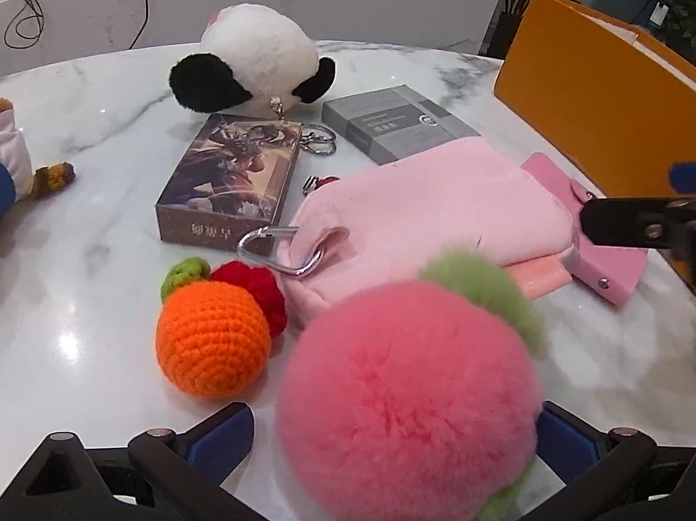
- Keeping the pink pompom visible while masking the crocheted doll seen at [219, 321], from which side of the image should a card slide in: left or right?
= left
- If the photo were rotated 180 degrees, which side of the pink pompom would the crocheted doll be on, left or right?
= right
